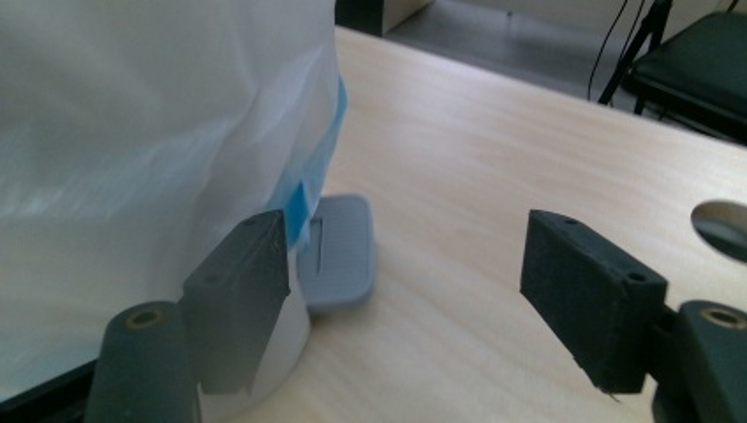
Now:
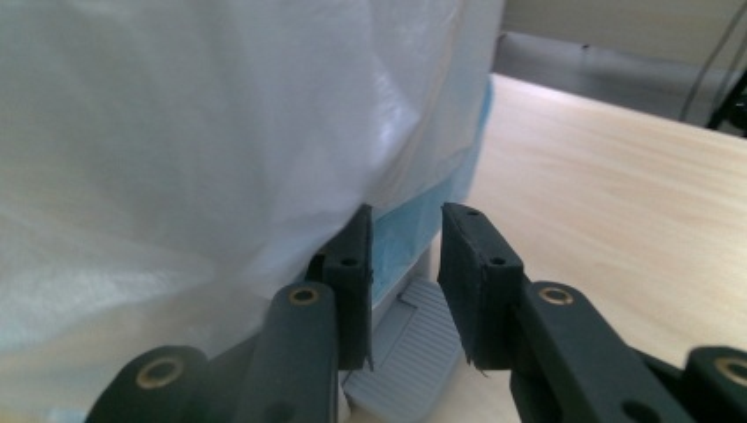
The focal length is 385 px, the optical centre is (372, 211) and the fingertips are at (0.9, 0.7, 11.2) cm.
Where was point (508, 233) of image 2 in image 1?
[380, 206]
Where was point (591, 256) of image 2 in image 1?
[453, 223]
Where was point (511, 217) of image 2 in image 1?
[386, 190]
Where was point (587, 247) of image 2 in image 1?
[451, 215]
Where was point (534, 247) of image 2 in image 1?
[403, 218]
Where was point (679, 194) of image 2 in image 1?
[540, 160]
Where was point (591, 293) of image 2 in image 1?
[448, 259]
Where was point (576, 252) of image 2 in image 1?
[441, 221]
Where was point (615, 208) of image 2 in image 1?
[483, 176]
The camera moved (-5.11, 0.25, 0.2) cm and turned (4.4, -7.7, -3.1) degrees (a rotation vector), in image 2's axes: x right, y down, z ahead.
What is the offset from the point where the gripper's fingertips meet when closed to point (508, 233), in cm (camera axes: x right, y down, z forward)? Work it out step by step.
Same point in image 1: (380, 206)
Lens distortion: small
With the camera's turn undone = (380, 206) rotated by (-4.4, 7.7, 3.1) degrees = (432, 238)
Disparity in x = 432 − 508 = -76 px
Pixels from centre = 432 − 372 = 60 px
Depth = (focal length × move right − pixels from centre × move ahead) / disparity = (385 × (-5.11) − 60 × 0.2) / (-76) = (-1967.35 − 12) / (-76) = -1979.35 / (-76) = 26.0 cm
Right of the camera = (x − centre x) × depth / focal length = (508 − 372) × 26.0 / 385 = 9.2 cm
Down from the camera = (y − centre y) × depth / focal length = (233 − 211) × 26.0 / 385 = 1.5 cm
Offset = (right, down, depth) − fingertips = (9.2, 1.5, 26.0) − (0.9, 0.7, 11.2) = (8.3, 0.8, 14.8) cm
Is that point where the fingertips would close? no
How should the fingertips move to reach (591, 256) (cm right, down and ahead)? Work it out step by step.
Same point in image 1: (453, 223)
Lens distortion: small
With the camera's turn undone = (453, 223) rotated by (-4.4, 7.7, 3.1) degrees = (508, 260)
Disparity in x = 508 − 591 = -83 px
Pixels from centre = 508 − 372 = 136 px
Depth = (focal length × move right − pixels from centre × move ahead) / disparity = (385 × (-5.11) − 136 × 0.2) / (-83) = (-1967.35 − 27.2) / (-83) = -1994.55 / (-83) = 24.0 cm
Right of the camera = (x − centre x) × depth / focal length = (591 − 372) × 24.0 / 385 = 13.7 cm
Down from the camera = (y − centre y) × depth / focal length = (256 − 211) × 24.0 / 385 = 2.8 cm
Offset = (right, down, depth) − fingertips = (13.7, 2.8, 24.0) − (0.9, 0.7, 11.2) = (12.8, 2.1, 12.8) cm
Is that point where the fingertips would close? no
